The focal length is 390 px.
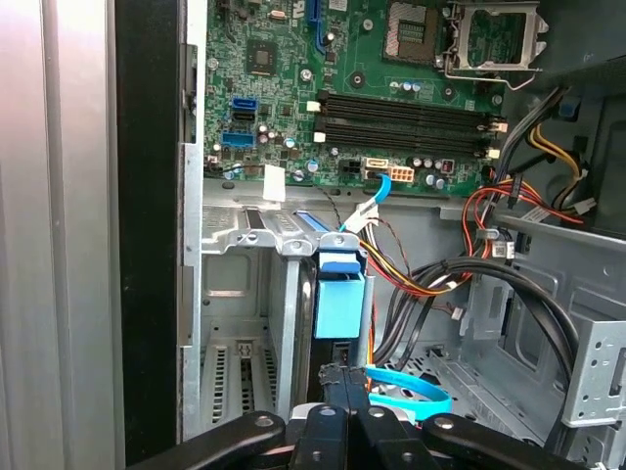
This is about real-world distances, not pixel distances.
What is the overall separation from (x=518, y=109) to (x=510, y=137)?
2.9cm

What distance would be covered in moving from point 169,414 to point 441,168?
0.259 m

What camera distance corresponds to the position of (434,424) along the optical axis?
0.105m

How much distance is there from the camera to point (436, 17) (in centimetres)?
29.0

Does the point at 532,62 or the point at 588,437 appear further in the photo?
the point at 532,62

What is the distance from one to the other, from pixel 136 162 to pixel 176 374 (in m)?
0.079

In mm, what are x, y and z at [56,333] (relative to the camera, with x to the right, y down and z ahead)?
(-204, 74, 304)

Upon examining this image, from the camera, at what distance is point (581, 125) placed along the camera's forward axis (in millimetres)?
346

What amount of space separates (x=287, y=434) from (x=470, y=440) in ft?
0.160

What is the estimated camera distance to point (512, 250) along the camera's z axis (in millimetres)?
297

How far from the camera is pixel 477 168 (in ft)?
1.064

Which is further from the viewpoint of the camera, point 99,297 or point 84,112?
point 99,297

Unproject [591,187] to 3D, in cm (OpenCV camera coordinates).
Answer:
(25.6, -4.8, 35.1)

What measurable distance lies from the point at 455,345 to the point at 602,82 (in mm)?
248

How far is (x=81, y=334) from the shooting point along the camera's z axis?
30.8 cm

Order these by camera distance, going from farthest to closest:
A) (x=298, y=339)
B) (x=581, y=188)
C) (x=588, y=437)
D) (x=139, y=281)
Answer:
(x=581, y=188) → (x=588, y=437) → (x=298, y=339) → (x=139, y=281)

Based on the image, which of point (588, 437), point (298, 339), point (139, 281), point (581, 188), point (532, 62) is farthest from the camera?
point (581, 188)

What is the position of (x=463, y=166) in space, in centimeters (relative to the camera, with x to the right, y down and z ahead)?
(12.5, -6.1, 32.1)

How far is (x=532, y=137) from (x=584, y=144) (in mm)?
89

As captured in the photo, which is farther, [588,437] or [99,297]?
[99,297]

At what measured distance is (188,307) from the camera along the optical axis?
0.147 metres

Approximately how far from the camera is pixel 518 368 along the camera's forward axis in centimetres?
29.0

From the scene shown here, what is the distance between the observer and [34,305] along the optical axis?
29.7 centimetres
